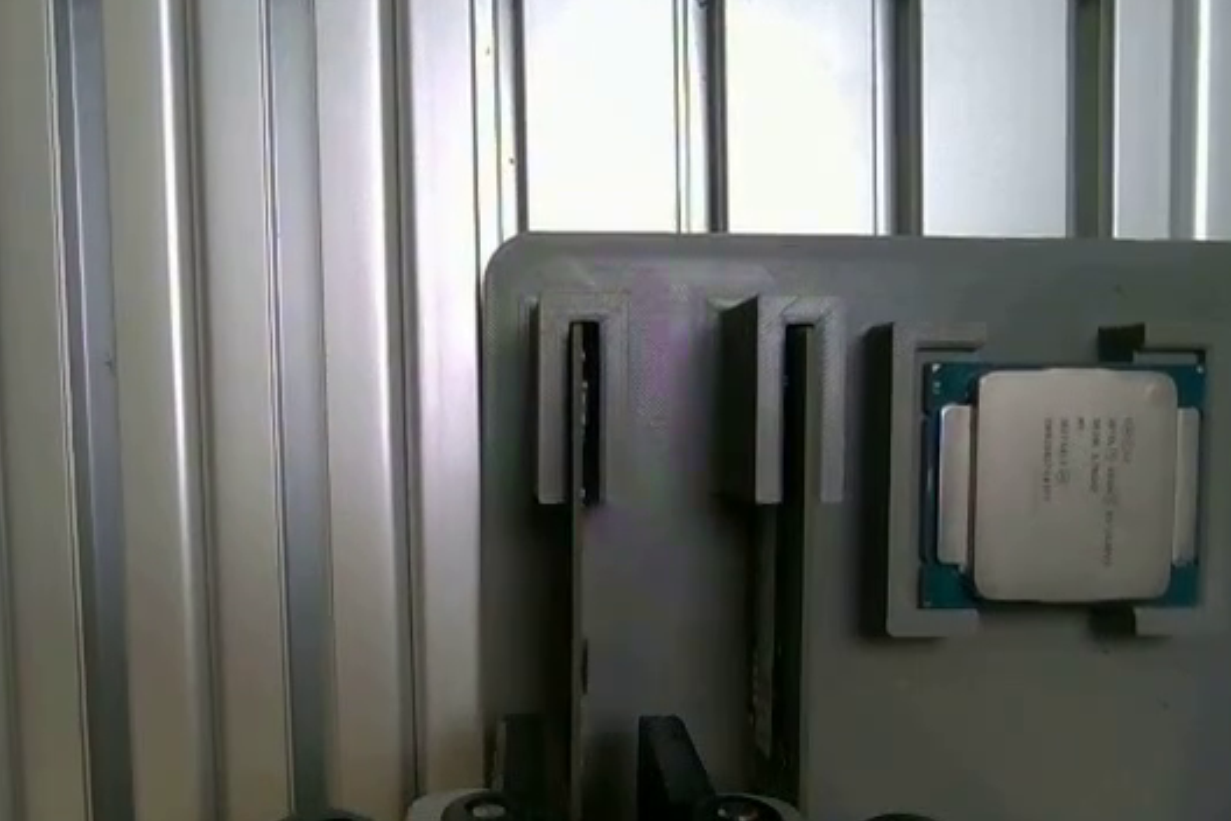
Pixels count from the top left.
The real width of the square silver processor chip is roughly 39 millimetres.
From the viewpoint of this photo, the ram is 151 millimetres away.
In this image, the depth of the square silver processor chip is roughly 164 millimetres.
